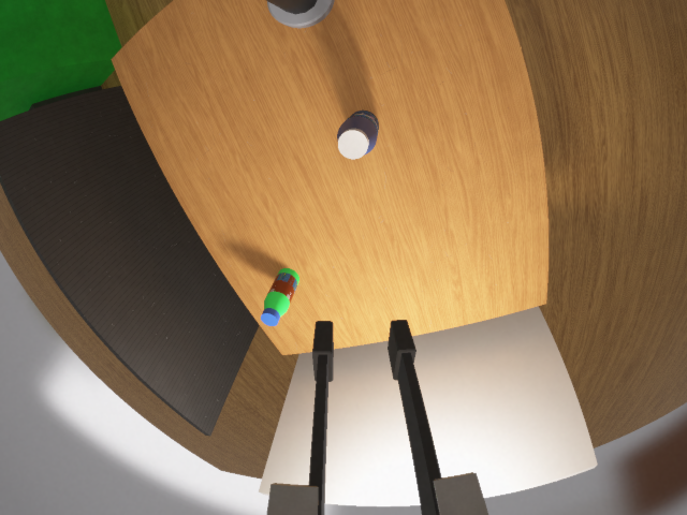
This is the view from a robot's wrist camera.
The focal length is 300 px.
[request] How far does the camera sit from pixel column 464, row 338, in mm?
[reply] It's roughly 641 millimetres from the lens.
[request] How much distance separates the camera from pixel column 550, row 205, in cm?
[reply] Close to 101.4 centimetres.
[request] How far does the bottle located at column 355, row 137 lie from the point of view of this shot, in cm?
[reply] About 27.6 centimetres from the camera.
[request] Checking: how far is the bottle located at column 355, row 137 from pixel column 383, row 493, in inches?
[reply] Estimated: 21.9 inches.
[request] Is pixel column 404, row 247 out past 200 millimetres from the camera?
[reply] Yes.
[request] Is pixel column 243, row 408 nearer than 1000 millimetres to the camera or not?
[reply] No.
